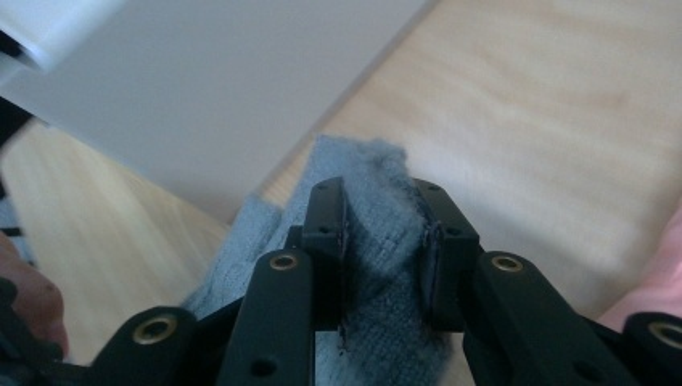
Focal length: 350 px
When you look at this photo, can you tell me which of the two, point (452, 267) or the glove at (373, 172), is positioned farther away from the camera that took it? the glove at (373, 172)
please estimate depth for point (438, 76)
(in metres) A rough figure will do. approximately 0.25 m
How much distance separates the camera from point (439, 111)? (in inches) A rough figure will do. approximately 9 in
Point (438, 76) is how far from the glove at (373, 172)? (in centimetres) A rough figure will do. approximately 18 cm
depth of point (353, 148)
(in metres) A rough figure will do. approximately 0.11 m
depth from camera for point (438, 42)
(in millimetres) approximately 263 mm
